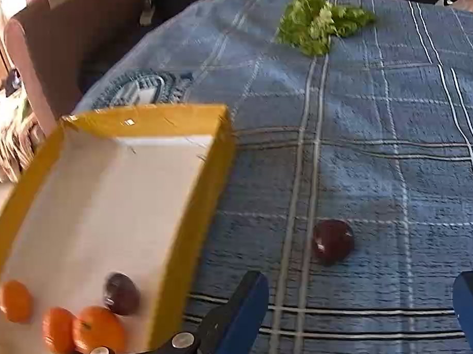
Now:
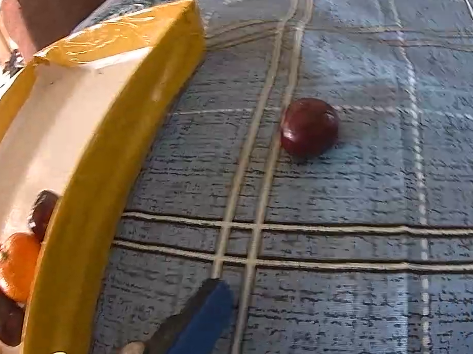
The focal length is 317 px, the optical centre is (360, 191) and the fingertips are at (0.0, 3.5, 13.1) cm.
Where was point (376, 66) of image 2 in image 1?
[378, 185]
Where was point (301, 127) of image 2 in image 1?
[329, 243]
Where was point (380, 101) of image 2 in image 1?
[381, 215]
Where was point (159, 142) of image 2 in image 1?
[211, 238]
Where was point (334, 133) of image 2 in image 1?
[351, 245]
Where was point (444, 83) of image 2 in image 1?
[428, 198]
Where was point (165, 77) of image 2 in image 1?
[213, 184]
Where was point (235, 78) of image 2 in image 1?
[267, 184]
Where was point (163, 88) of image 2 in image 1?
[211, 193]
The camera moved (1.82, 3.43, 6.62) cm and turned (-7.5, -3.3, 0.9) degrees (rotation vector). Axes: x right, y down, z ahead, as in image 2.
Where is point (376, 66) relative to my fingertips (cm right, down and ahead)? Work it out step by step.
Same point in image 1: (378, 185)
Lens distortion: too large to triangulate
Depth by eye ~ 17.8 cm
Right of the camera ~ 0.9 cm
Down from the camera ~ -7.4 cm
From the fingertips = (right, down, depth) - fingertips = (0.9, -7.4, 17.8) - (0.0, 3.5, 13.1) = (0.9, -10.9, 4.7) cm
Between the fingers? no
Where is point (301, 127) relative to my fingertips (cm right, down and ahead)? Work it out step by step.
Same point in image 1: (329, 243)
Lens distortion: small
Without the rotation = (329, 243) rotated by (7.5, 3.3, -0.9) degrees = (348, 201)
Shift in y = 201 - 127 = 74 px
Pixels from centre = 201 - 191 = 10 px
Depth = (focal length * move down - pixels from centre * move ahead) / shift = (317 * 3.43 - 10 * 6.62) / 74 = (1087.31 - 66.2) / 74 = 1021.11 / 74 = 13.8 cm
Right of the camera ~ -2.7 cm
Down from the camera ~ -2.9 cm
From the fingertips = (right, down, depth) - fingertips = (-2.7, -2.9, 13.8) - (0.0, 3.5, 13.1) = (-2.7, -6.4, 0.7) cm
Between the fingers? no
